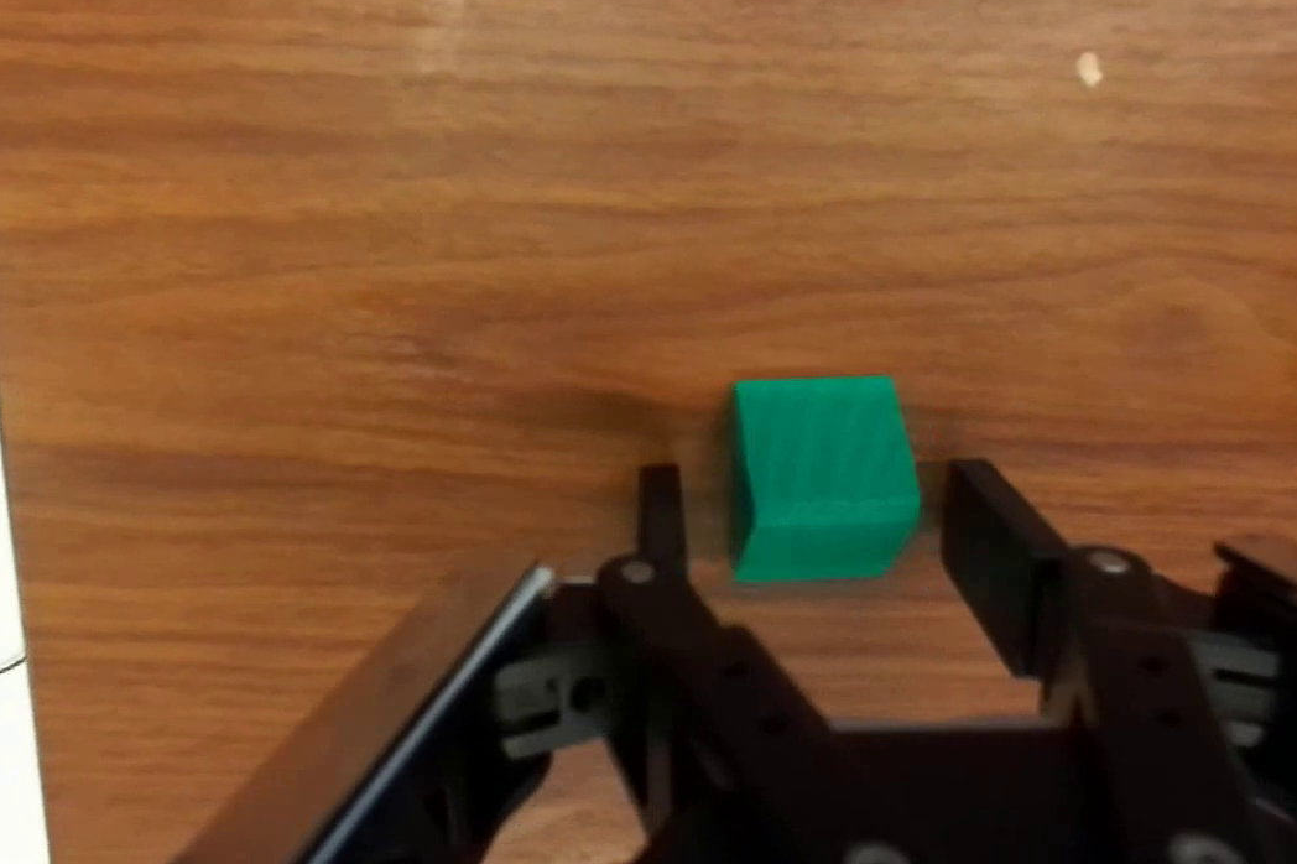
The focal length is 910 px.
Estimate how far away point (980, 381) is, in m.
0.18
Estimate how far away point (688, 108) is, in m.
0.16
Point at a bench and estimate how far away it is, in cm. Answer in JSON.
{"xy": [375, 284], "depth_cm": 16.9}
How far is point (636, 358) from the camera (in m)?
0.17
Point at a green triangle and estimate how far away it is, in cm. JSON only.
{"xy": [827, 468], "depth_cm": 15.9}
